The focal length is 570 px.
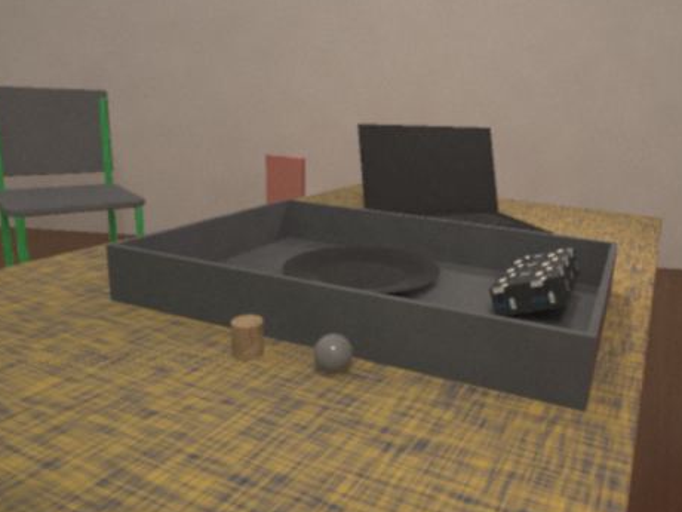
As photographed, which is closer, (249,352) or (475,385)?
(475,385)

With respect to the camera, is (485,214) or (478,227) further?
(485,214)

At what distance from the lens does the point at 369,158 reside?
127.7 cm

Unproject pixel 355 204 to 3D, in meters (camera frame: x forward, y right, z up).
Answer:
(1.469, 0.040, 0.134)

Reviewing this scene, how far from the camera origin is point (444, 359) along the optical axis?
22.53 inches

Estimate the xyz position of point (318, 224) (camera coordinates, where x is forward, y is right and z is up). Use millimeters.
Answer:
(1076, -39, 59)

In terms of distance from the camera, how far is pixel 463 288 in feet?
2.743

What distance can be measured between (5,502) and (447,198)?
106.3 cm

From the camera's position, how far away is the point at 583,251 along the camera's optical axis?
2.783ft

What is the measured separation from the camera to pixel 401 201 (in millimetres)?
1291

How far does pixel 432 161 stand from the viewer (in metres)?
1.320

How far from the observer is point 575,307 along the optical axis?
0.761 meters

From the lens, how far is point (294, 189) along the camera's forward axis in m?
2.452

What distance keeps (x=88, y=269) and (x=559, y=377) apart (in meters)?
0.711

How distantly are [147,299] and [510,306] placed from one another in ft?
1.509

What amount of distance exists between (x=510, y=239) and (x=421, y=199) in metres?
0.427

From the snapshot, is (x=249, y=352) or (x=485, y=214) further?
(x=485, y=214)
